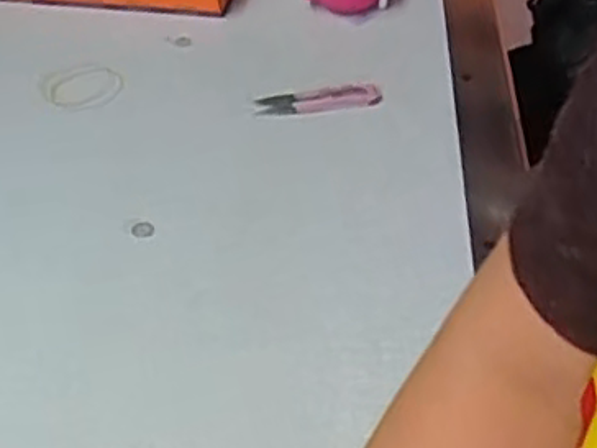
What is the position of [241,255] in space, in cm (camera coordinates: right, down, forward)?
(-4.1, 2.3, 68.3)

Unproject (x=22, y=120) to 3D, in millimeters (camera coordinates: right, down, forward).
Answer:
(-227, -84, 788)

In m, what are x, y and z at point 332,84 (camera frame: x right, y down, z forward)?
(0.028, -0.117, 0.799)

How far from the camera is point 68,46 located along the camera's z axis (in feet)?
2.89

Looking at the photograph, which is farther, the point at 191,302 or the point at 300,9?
the point at 300,9

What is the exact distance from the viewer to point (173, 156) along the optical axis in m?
0.74

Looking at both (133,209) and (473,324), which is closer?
(473,324)

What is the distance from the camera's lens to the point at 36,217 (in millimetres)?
710

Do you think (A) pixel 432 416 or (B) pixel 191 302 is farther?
(B) pixel 191 302

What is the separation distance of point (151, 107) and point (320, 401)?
330 mm

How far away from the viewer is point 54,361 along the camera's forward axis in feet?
2.05

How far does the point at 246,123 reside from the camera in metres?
0.78

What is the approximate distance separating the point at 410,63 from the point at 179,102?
0.20m

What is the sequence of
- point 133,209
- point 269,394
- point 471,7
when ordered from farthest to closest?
point 471,7
point 133,209
point 269,394

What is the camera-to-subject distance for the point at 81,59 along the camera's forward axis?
86.0cm

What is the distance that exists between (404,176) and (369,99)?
0.10m

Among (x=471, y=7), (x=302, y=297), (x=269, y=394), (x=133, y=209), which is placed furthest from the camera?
(x=471, y=7)

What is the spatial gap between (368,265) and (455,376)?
0.32m

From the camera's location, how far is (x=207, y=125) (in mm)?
775

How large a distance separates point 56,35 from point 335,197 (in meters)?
0.35

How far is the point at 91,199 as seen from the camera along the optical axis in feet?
2.33

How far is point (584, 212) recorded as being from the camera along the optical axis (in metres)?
0.30

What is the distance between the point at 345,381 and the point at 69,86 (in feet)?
1.30
